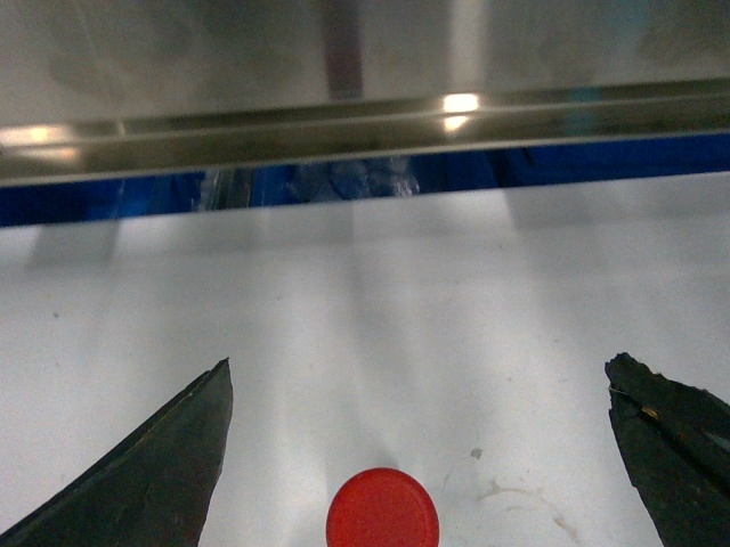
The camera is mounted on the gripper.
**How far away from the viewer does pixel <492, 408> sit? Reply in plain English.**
The camera is 247mm from pixel <492, 408>.

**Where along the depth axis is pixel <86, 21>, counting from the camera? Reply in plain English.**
About 169mm from the camera.

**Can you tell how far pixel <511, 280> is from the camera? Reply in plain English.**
Around 287mm.

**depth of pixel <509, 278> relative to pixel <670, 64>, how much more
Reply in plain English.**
My estimate is 87mm.

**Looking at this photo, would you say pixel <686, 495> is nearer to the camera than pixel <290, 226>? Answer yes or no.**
yes

